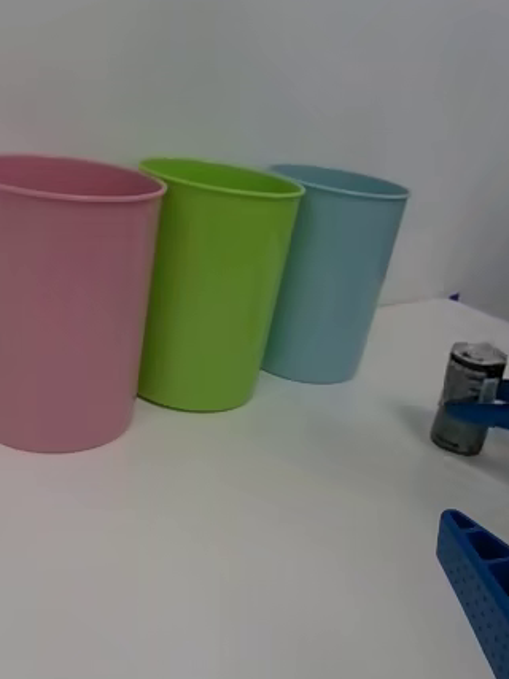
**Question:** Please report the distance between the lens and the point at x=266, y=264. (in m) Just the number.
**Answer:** 0.559

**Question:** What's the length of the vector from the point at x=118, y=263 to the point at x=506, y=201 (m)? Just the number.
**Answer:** 0.845

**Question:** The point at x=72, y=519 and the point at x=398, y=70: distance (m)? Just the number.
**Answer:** 0.650

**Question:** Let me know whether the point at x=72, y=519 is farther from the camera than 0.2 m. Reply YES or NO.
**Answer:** YES.

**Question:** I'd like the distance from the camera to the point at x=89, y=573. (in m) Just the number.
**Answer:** 0.389

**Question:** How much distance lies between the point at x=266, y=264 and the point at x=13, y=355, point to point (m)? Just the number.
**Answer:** 0.229

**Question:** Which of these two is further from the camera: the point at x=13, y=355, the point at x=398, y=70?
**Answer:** point at x=398, y=70

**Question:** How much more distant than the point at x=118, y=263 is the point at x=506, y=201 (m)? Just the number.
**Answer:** 0.639

